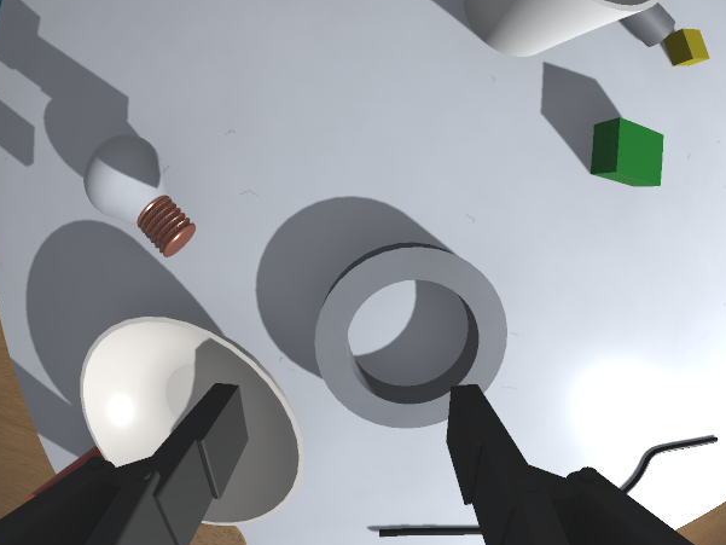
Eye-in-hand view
1. Given 50 centimeters, is the point at <466, 243> nearer the camera than that? Write 1 for yes and 0 for no.
1
2. camera distance: the bowl at <162, 388> less than the block at <627, 152>? Write 1 for yes and 0 for no.
0
3. If you stretched a string from the block at <627, 152> straight to the bowl at <162, 388>, how long would it be? (Unit: cm)
~34.4 centimeters.
4. How far back from the lens is the bulb at <135, 191>? (Unit: cm)
~17.6 centimeters.
5. distance from camera to the point at <77, 248>? (Unit: cm)
~22.2 centimeters.
6. Estimate the camera's range to the battery at <650, 24>. (Unit: cm)
~16.8 centimeters.
7. How far away does the point at <282, 239> sit from the point where this was shot? (Unit: cm)
~22.2 centimeters.
